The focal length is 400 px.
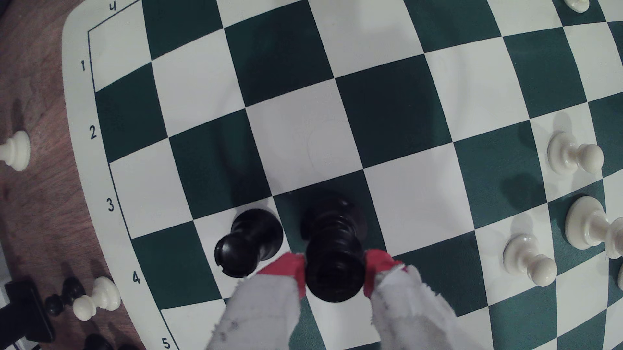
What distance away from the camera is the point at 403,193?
0.150m

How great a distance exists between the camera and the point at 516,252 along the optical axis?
0.143 metres

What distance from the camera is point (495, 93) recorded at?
143 mm

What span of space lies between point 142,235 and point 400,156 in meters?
0.116

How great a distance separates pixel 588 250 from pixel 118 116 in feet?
0.742

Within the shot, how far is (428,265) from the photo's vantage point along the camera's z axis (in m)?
0.152

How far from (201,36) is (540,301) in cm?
18.9

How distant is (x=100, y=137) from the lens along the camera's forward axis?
0.521ft

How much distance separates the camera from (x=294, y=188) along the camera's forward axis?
15.3 centimetres

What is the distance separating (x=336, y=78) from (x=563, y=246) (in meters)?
0.122

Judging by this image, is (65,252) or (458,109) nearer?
(458,109)

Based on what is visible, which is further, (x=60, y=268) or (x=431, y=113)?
(x=60, y=268)

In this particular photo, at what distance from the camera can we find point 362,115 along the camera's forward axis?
0.148m

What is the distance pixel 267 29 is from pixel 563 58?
0.418 ft

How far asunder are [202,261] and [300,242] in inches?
1.72

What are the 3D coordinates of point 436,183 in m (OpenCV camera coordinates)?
(0.042, 0.000, 0.149)

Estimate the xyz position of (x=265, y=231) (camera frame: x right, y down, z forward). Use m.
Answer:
(-0.022, 0.017, 0.142)

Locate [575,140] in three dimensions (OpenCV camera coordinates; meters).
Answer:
(0.105, -0.018, 0.137)

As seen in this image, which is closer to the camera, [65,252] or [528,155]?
[528,155]

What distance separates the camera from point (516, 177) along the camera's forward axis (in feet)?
0.477

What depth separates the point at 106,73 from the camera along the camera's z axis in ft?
0.509
